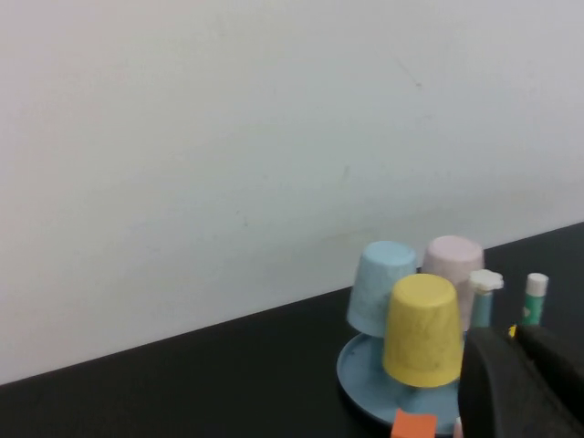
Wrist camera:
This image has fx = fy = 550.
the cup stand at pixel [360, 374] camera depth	0.614 m.
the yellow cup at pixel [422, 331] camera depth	0.447 m.
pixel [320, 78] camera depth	0.665 m.
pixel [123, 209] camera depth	0.610 m.
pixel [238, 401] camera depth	0.580 m.
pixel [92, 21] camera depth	0.529 m.
